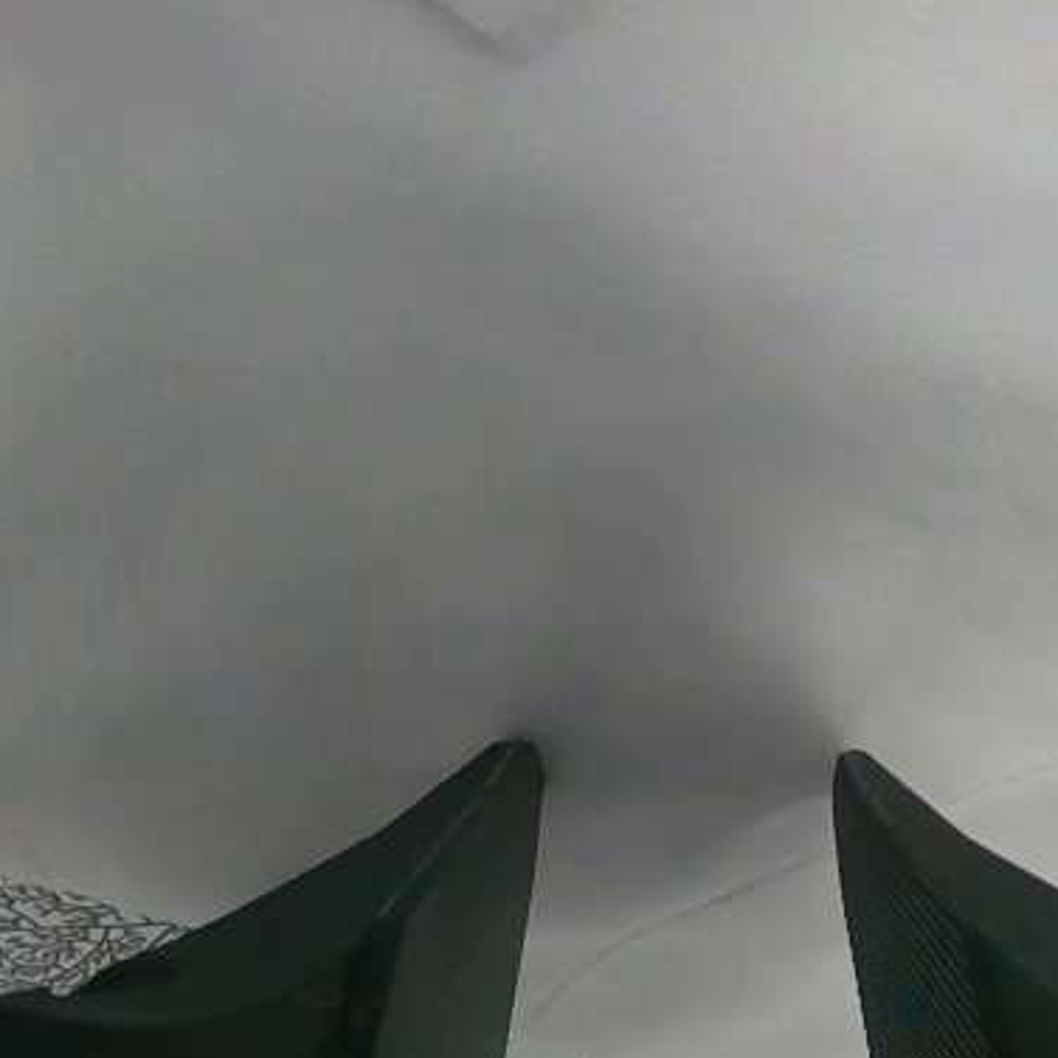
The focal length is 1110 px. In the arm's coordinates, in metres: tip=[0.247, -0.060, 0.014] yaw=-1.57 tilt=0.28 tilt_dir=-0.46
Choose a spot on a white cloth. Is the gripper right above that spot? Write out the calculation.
White cloth: pixel (1042, 372)
Where the gripper would land: (673, 748)
Gap right in the image ≈ 0.042 m
Gap up in the image ≈ 0.053 m
Image right, in the arm's axes = (cos(yaw), sin(yaw)) = (cos(-1.57), sin(-1.57)) = (0.001, -1.000)
Image up, in the arm's axes = (-sin(yaw), cos(yaw)) = (1.000, 0.001)
Move = gap right · image right + gap up · image up = 0.042 · (0.001, -1.000) + 0.053 · (1.000, 0.001) = (0.053, -0.042) m
Goal = tip + move = (0.247, -0.060) + (0.053, -0.042) = (0.300, -0.102) m
Distance to move = √(0.053² + (-0.042)²) = 0.068 m
Lined up (within 0.02 m)? 0.068 ≥ 0.02, so no
